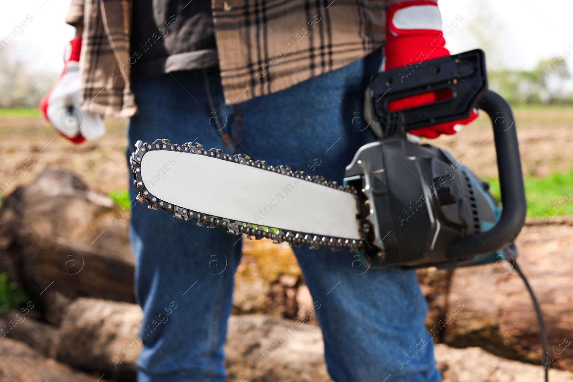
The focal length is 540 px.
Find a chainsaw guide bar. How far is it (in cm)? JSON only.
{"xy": [245, 196], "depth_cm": 75.1}
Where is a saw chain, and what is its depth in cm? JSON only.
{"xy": [238, 225], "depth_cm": 74.5}
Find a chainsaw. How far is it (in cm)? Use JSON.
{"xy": [374, 187], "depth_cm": 80.9}
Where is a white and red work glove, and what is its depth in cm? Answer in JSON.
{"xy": [69, 102], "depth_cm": 107.1}
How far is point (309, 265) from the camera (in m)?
0.91
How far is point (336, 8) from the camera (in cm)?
83.1
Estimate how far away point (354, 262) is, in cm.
89.2
